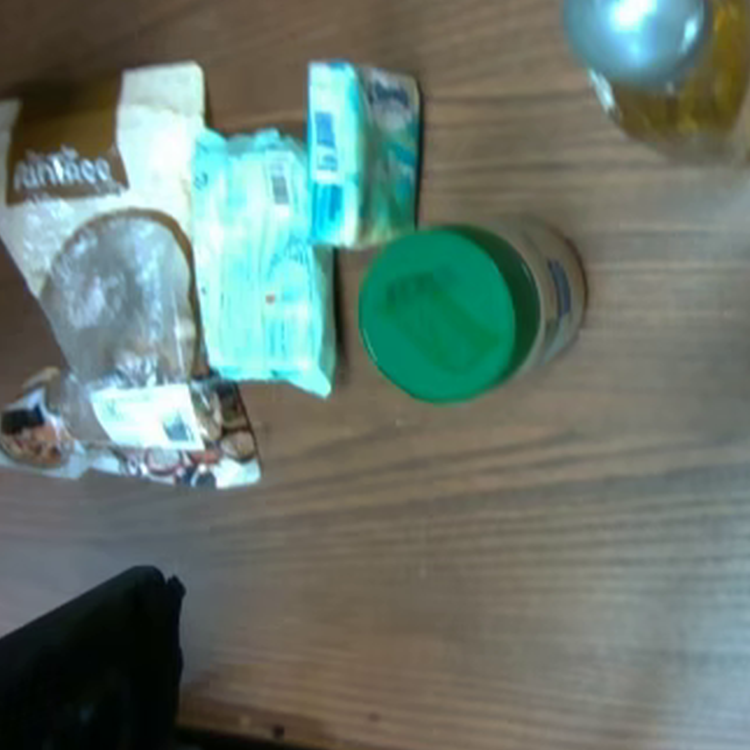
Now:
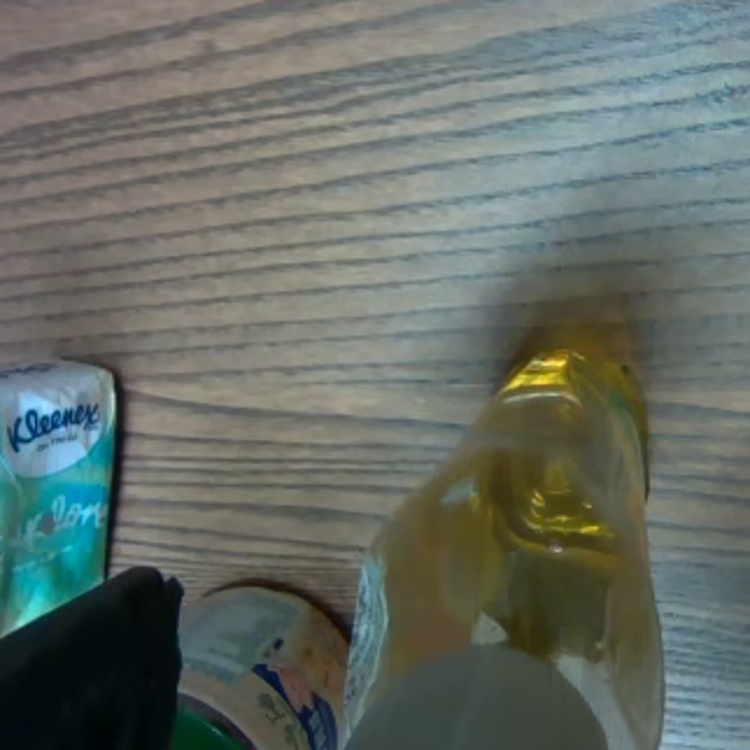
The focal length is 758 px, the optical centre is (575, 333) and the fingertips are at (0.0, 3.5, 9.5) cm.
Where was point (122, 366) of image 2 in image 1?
[421, 76]
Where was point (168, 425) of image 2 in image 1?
[453, 115]
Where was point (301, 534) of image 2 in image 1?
[543, 183]
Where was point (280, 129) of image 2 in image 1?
out of view
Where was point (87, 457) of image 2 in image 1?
[405, 129]
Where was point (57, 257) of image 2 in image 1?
[377, 9]
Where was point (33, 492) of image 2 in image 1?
[380, 139]
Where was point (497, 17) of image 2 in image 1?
out of view
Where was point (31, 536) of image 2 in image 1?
[378, 172]
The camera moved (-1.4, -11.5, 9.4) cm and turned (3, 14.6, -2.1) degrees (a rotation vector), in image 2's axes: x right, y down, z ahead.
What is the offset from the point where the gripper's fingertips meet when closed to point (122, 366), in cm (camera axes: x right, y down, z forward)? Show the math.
Same point in image 1: (421, 76)
Lens distortion: small
Without the rotation = (421, 76) rotated by (-3, -14.6, 2.1) degrees = (219, 90)
Shift in y = 90 - 366 = -276 px
Pixels from centre = 90 - 333 = -243 px
Depth = (focal length × move down - pixels from centre × move ahead) / shift = (758 × (-11.5) - (-243) × 9.4) / (-276) = (-8717 - (-2284.2)) / (-276) = -6432.8 / (-276) = 23.3 cm
Right of the camera ≈ -14.1 cm
Down from the camera ≈ 1.0 cm
From the fingertips = (right, down, depth) - fingertips = (-14.1, 1.0, 23.3) - (0.0, 3.5, 9.5) = (-14.1, -2.5, 13.8) cm
Between the fingers? no
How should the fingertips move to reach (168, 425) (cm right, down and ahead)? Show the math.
Same point in image 1: (453, 115)
Lens distortion: small
Without the rotation = (453, 115) rotated by (-3, -14.6, 2.1) degrees = (253, 134)
Shift in y = 134 - 425 = -291 px
Pixels from centre = 134 - 333 = -199 px
Depth = (focal length × move down - pixels from centre × move ahead) / shift = (758 × (-11.5) - (-199) × 9.4) / (-291) = (-8717 - (-1870.6)) / (-291) = -6846.4 / (-291) = 23.5 cm
Right of the camera = (x - centre x) × depth / focal length = (168 - 575) × 23.5 / 758 = -12.6 cm
Down from the camera = (y - centre y) × depth / focal length = (425 - 333) × 23.5 / 758 = 2.9 cm
From the fingertips = (right, down, depth) - fingertips = (-12.6, 2.9, 23.5) - (0.0, 3.5, 9.5) = (-12.6, -0.6, 14.0) cm
Between the fingers? no
